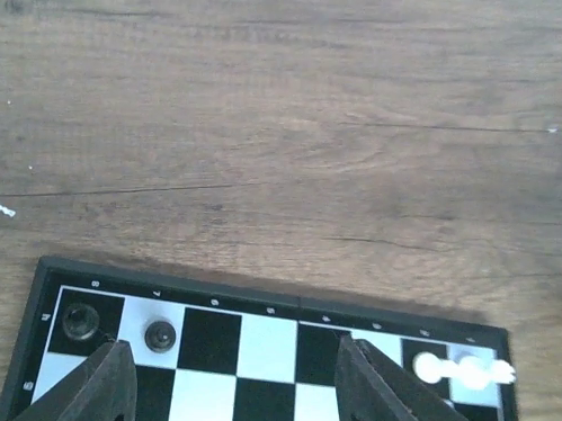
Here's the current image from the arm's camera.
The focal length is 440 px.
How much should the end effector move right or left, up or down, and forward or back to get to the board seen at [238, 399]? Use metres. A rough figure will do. Right: 0.00 m, down: 0.11 m and forward: 0.09 m
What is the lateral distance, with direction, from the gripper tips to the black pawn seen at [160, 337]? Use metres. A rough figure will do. Left: 0.04 m
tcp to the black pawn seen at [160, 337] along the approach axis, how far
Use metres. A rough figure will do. About 0.10 m
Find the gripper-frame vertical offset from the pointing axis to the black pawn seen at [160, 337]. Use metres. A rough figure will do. Down: 0.08 m
